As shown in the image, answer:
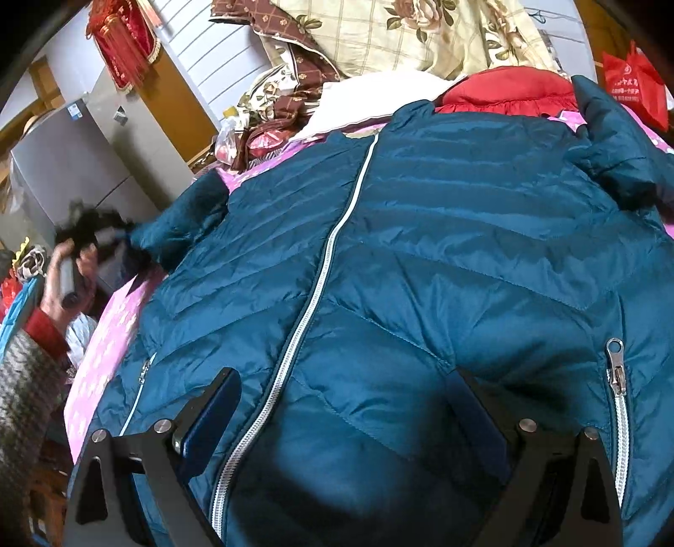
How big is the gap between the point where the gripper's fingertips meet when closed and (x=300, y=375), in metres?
0.03

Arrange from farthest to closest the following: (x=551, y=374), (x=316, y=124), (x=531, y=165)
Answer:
(x=316, y=124) > (x=531, y=165) > (x=551, y=374)

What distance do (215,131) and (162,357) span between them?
50.10 inches

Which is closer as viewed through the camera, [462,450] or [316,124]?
[462,450]

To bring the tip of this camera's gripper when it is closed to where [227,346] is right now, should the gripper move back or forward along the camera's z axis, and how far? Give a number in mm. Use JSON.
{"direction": "forward", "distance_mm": 33}

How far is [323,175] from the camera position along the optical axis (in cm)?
30.5

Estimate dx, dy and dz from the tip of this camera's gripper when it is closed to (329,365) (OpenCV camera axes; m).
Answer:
(-0.006, 0.001, 0.005)

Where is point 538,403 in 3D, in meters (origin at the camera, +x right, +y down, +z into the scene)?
(0.092, 0.049, 0.084)

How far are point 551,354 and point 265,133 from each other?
901 millimetres

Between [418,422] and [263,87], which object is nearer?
[418,422]

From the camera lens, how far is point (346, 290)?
6.39 inches

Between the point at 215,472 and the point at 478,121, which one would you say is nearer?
the point at 215,472

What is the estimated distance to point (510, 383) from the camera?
0.311 feet

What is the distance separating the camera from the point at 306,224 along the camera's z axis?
235 millimetres

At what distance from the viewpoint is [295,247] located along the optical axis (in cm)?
21.3

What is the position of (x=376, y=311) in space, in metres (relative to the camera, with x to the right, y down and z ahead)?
(0.022, 0.009, 0.146)

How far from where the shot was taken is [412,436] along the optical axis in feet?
0.32

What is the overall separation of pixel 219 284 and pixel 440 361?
20.3 cm

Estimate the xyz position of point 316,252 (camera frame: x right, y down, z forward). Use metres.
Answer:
(-0.017, -0.034, 0.200)

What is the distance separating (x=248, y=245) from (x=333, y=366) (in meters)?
0.18

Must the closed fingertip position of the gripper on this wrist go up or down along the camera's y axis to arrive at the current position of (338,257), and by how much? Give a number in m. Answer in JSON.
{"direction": "up", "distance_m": 0.064}

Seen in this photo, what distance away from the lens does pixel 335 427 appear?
0.11 metres

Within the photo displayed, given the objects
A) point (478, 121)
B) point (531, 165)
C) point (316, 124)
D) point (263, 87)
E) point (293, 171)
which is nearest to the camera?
point (531, 165)

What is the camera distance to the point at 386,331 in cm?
14.0

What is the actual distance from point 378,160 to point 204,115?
1.22 metres

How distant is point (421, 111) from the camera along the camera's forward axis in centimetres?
30.4

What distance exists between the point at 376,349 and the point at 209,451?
9.4cm
